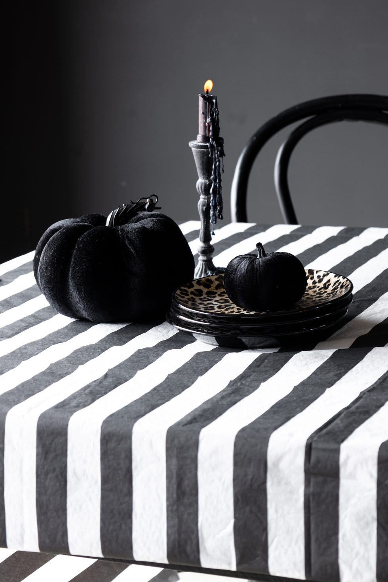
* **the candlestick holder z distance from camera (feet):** 4.8
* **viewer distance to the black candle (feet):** 4.6
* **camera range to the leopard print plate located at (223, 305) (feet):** 4.4
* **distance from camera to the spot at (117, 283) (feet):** 4.4
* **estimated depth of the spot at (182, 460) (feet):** 3.5
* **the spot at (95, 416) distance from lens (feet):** 3.6
